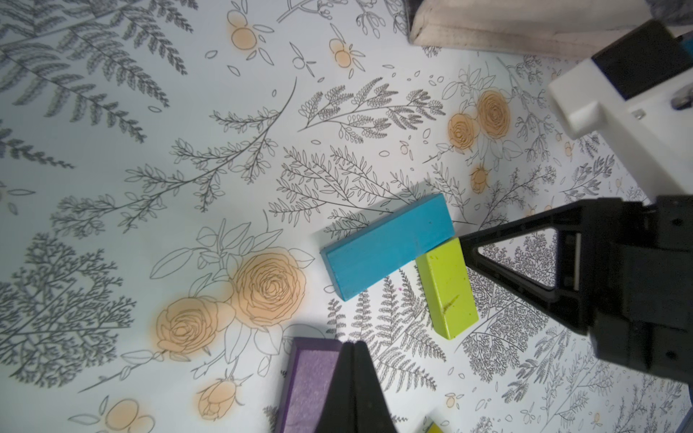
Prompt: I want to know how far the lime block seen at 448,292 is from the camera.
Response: Roughly 165 mm

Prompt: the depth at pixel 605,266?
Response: Roughly 122 mm

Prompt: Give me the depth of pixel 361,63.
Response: Roughly 159 mm

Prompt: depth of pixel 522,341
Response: Roughly 214 mm

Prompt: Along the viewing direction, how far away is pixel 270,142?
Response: Roughly 137 mm

